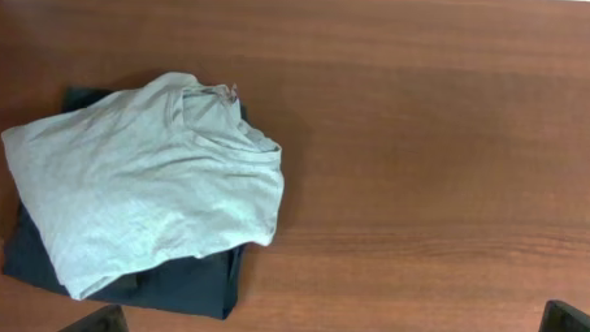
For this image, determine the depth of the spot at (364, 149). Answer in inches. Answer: Approximately 21.8in.
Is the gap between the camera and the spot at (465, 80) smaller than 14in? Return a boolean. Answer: false
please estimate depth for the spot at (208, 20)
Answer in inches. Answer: Maybe 25.2in.
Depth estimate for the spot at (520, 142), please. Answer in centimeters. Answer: About 55.1cm from the camera.
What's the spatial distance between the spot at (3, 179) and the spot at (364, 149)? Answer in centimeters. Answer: About 45.3cm.
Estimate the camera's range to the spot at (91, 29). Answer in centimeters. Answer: It's roughly 64.0cm from the lens.
